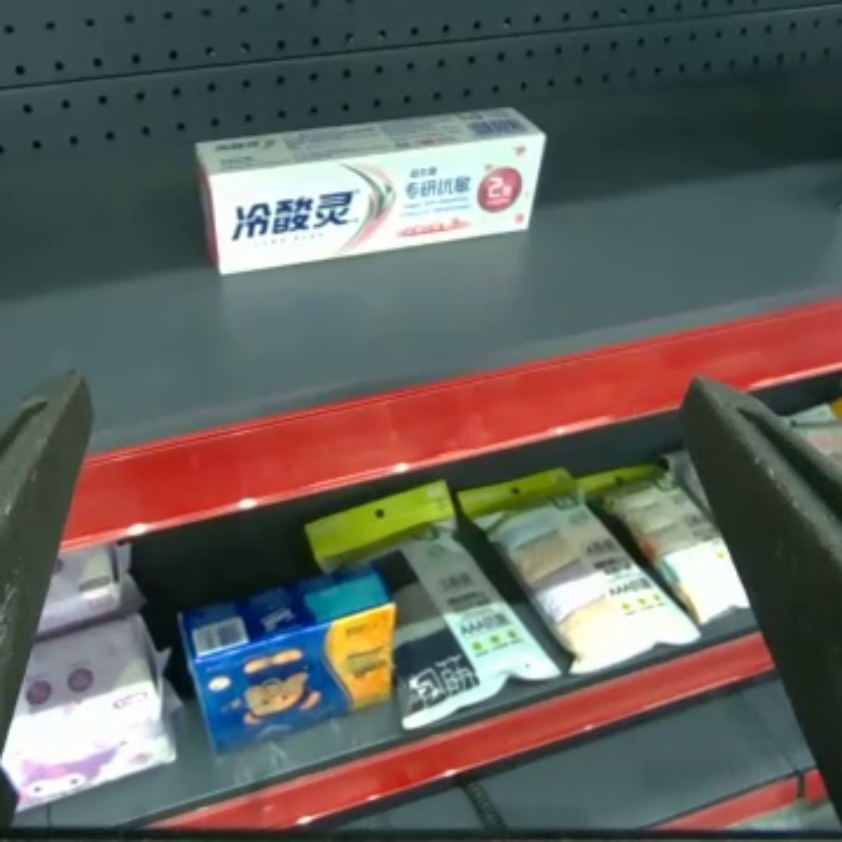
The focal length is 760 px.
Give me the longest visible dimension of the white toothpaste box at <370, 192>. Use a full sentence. The physical length of the white toothpaste box at <370, 192> comes to roughly 0.19 metres.
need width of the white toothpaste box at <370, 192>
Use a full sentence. The real-world width of the white toothpaste box at <370, 192> is close to 0.07 metres.
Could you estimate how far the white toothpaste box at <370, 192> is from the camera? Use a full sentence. The photo places the white toothpaste box at <370, 192> at a depth of 0.42 metres.
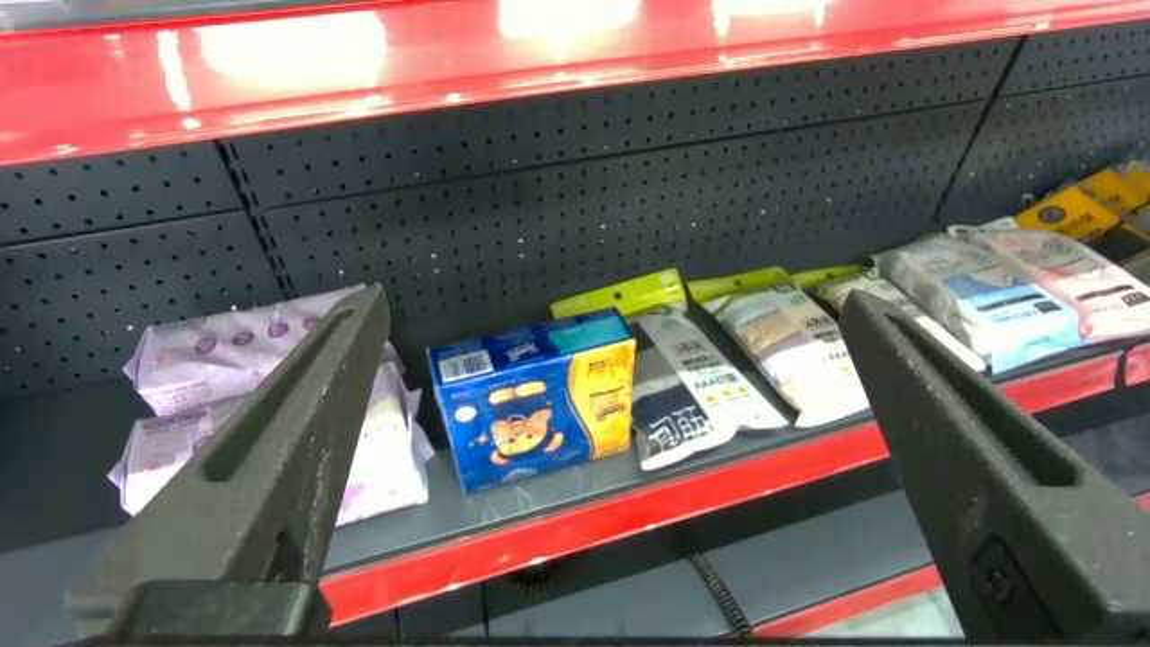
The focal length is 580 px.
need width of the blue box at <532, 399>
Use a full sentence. The real-world width of the blue box at <532, 399> is close to 0.15 metres.
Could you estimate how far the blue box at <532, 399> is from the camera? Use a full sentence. The photo places the blue box at <532, 399> at a depth of 0.47 metres.
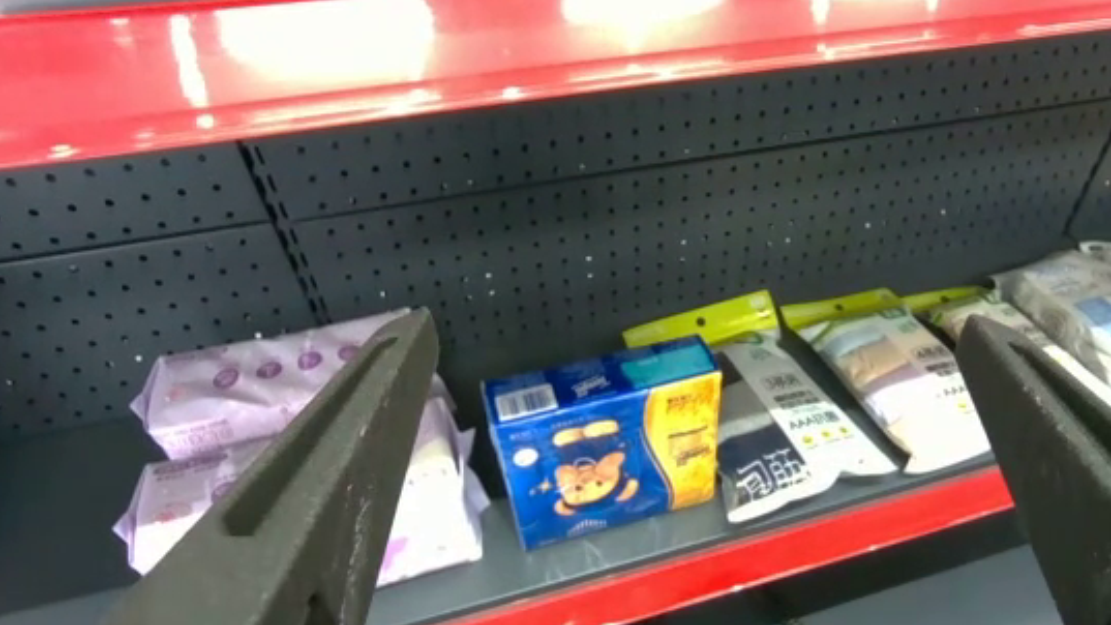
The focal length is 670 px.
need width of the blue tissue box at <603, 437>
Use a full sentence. The real-world width of the blue tissue box at <603, 437> is close to 0.16 metres.
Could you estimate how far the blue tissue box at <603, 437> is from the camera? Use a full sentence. The photo places the blue tissue box at <603, 437> at a depth of 0.47 metres.
